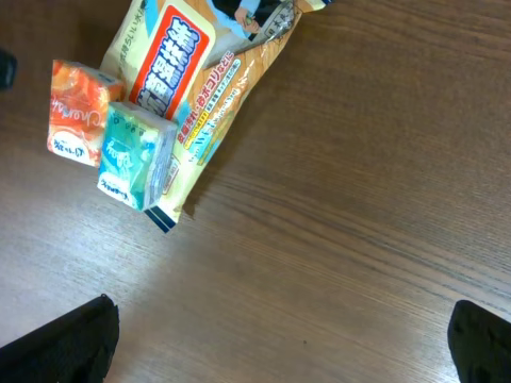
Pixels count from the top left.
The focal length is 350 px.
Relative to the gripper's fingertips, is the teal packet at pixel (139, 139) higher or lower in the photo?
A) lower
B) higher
B
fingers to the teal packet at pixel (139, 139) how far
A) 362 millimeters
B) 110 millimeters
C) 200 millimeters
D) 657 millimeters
C
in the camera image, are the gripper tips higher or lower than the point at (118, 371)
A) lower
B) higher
B
